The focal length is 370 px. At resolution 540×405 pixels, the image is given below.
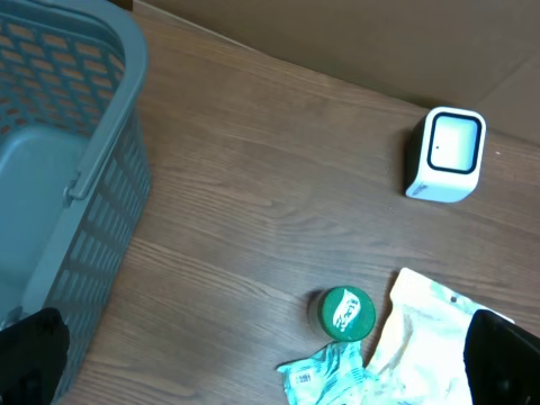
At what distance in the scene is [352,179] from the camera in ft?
1.930

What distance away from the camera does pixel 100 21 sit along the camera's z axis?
0.983ft

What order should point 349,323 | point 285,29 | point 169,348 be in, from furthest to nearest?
point 285,29 → point 169,348 → point 349,323

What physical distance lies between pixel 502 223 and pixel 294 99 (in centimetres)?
38.8

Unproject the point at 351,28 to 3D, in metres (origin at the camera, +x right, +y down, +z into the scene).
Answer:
(0.122, -0.262, 0.556)

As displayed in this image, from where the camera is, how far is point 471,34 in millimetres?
499

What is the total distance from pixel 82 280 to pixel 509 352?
362 mm

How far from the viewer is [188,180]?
0.560 metres

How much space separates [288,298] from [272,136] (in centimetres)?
25.6

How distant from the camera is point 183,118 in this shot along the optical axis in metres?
0.592

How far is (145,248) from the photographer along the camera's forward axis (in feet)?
1.711

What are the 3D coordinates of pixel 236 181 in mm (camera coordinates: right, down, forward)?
(-52, -32, 567)

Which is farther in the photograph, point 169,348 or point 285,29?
point 285,29

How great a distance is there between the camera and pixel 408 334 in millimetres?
499

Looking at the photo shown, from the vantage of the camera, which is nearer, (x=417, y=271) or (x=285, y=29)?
(x=417, y=271)

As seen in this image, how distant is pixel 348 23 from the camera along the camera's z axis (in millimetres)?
548

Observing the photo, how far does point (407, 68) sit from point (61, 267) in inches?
22.08

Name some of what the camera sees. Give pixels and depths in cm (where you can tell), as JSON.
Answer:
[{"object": "scanner", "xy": [448, 154], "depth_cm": 53.6}, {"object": "pouch", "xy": [420, 339], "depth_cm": 49.6}, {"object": "grey mesh basket", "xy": [27, 169]}, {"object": "jar", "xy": [347, 313], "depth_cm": 43.9}]
